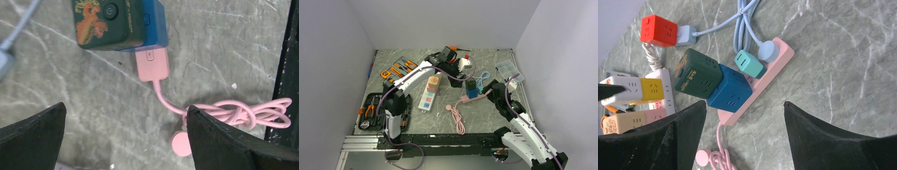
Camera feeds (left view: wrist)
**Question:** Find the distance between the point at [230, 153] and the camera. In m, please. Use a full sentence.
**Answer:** The point at [230, 153] appears at a camera distance of 0.084 m.

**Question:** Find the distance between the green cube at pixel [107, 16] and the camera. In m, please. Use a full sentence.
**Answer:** The green cube at pixel [107, 16] appears at a camera distance of 0.179 m.

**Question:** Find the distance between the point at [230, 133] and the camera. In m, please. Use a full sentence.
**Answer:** The point at [230, 133] appears at a camera distance of 0.095 m.

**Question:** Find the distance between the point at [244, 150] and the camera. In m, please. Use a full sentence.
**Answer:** The point at [244, 150] appears at a camera distance of 0.075 m.

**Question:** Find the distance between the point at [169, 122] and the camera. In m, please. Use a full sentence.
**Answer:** The point at [169, 122] appears at a camera distance of 0.341 m.

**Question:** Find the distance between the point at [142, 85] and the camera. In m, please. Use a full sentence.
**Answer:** The point at [142, 85] appears at a camera distance of 0.330 m.

